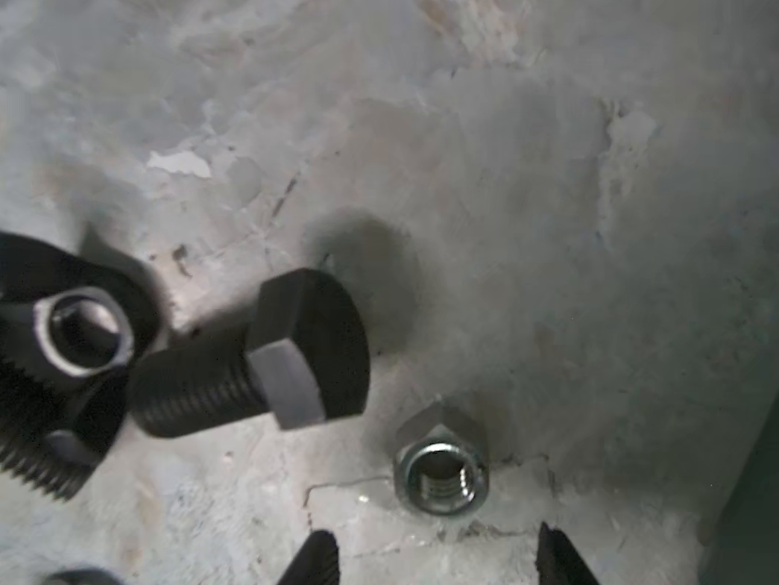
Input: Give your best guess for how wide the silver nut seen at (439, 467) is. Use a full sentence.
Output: Width-wise, the silver nut seen at (439, 467) comes in at 0.019 meters.
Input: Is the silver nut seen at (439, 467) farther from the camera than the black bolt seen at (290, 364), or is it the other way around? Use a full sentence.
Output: Checking the silver nut seen at (439, 467) against the black bolt seen at (290, 364), the farther from the camera turns out to be the silver nut.
